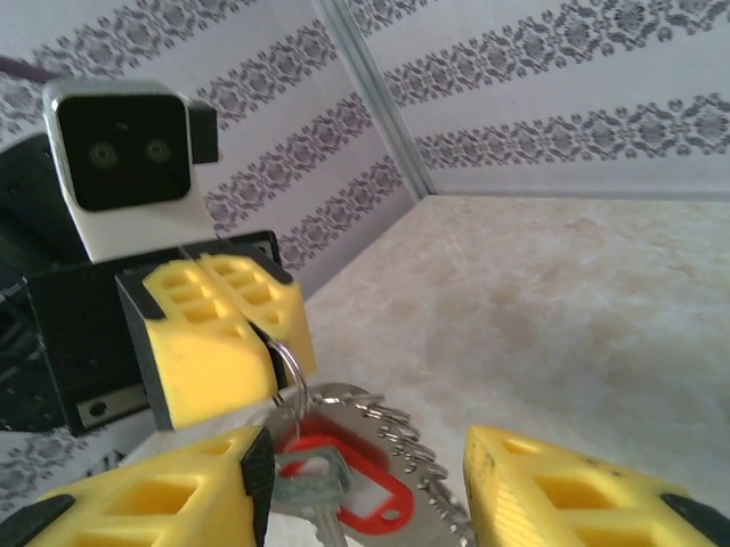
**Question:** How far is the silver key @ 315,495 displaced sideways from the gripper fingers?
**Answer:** left by 1.5cm

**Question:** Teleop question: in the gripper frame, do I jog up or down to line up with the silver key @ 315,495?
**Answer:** down

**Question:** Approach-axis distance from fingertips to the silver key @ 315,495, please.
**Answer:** 2.1cm

